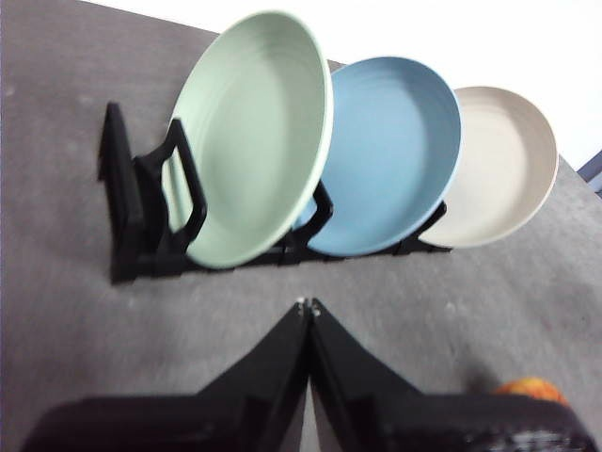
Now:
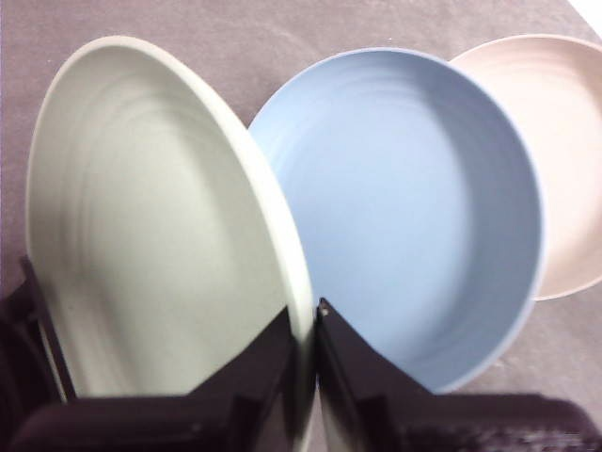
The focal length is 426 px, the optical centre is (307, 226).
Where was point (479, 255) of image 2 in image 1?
[428, 163]
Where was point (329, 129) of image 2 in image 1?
[347, 110]
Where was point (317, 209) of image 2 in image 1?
[334, 157]
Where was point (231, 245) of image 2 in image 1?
[302, 97]
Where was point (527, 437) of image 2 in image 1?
on the gripper
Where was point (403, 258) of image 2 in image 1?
[385, 176]
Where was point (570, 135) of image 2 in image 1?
[499, 148]
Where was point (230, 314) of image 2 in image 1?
[295, 132]
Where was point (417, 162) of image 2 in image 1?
[397, 122]
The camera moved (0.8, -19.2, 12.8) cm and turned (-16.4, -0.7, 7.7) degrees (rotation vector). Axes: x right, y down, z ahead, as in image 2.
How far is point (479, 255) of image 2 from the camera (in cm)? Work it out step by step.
Match in image 1: (428, 163)
Lens distortion: small
With the camera's turn undone = (428, 163) rotated by (16.4, 0.7, -7.7) degrees = (426, 10)
Parallax in y = 10 − 255 = -245 px
Pixels from centre = 10 − 226 = -216 px
Depth = (focal length × move down − pixels from centre × move ahead) ÷ parallax = (426 × (-19.2) − (-216) × 12.8) ÷ (-245) = (-8179.2 − (-2764.8)) ÷ (-245) = -5414.4 ÷ (-245) = 22.1 cm
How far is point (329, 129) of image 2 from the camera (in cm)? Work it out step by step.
Match in image 1: (347, 110)
Lens distortion: small
With the camera's turn undone = (347, 110) rotated by (16.4, 0.7, -7.7) degrees = (331, -42)
Parallax in y = -42 − 129 = -171 px
Pixels from centre = -42 − 226 = -268 px
Depth = (focal length × move down − pixels from centre × move ahead) ÷ parallax = (426 × (-19.2) − (-268) × 12.8) ÷ (-171) = (-8179.2 − (-3430.4)) ÷ (-171) = -4748.8 ÷ (-171) = 27.8 cm
